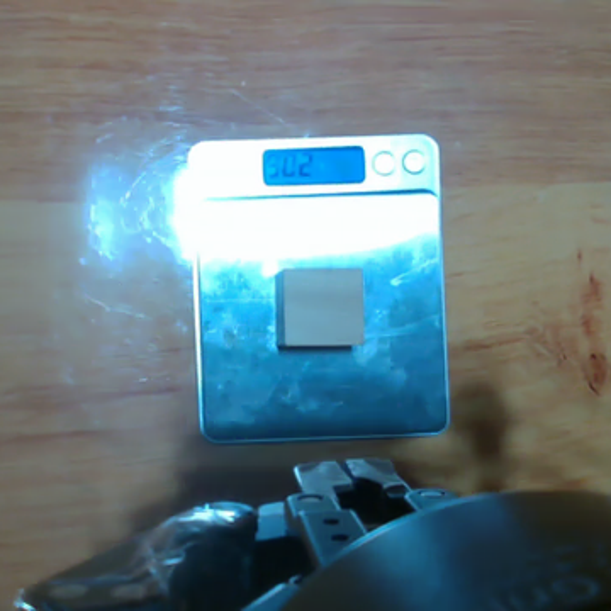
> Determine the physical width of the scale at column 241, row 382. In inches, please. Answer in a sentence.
The scale at column 241, row 382 is roughly 4.1 in across.
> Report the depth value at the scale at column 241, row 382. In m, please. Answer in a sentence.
The z-distance from the camera to the scale at column 241, row 382 is 0.319 m.
